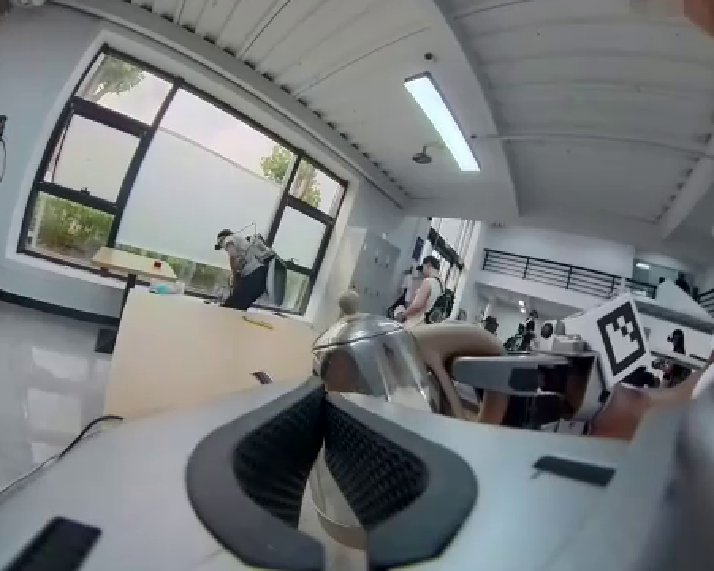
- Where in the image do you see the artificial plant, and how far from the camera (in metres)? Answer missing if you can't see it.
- missing
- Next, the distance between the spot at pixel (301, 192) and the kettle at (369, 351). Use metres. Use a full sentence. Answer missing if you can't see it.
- A straight line from the spot at pixel (301, 192) to the kettle at (369, 351) would be 3.18 m long.
